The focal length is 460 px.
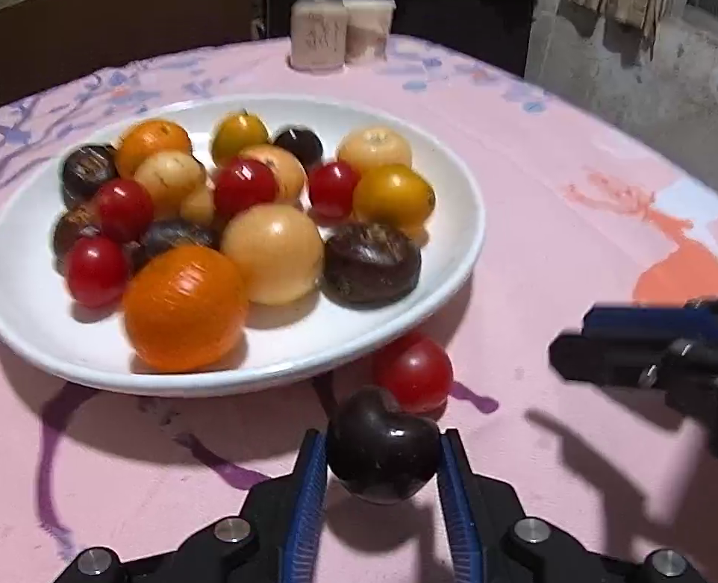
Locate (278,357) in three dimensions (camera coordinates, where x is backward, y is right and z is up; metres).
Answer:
(-0.171, -0.030, -0.025)

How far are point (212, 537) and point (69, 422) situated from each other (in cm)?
11.3

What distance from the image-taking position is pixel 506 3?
1390mm

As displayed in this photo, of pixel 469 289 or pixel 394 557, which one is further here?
pixel 469 289

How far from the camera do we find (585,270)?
0.241m

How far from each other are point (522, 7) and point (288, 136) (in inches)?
65.45

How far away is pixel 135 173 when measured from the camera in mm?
207

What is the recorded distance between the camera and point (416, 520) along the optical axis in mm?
134

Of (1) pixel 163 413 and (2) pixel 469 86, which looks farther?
(2) pixel 469 86

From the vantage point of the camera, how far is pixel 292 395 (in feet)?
0.548

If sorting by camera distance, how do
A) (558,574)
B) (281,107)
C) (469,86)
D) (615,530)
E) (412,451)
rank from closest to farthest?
(558,574)
(412,451)
(615,530)
(281,107)
(469,86)

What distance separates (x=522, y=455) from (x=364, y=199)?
132 millimetres

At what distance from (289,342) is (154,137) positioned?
0.485 feet

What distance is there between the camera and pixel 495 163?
1.107ft

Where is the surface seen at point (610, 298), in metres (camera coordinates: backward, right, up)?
(-0.224, 0.137, -0.001)

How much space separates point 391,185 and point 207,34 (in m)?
1.241

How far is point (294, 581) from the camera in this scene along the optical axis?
6.6 centimetres

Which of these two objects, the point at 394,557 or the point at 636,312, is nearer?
the point at 394,557

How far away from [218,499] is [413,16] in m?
1.520

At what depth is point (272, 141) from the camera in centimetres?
26.1

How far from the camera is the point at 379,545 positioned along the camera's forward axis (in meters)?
0.126

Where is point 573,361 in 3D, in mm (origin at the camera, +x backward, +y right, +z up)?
(-142, 72, -23)

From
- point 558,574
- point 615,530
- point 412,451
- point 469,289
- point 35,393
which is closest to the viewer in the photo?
point 558,574
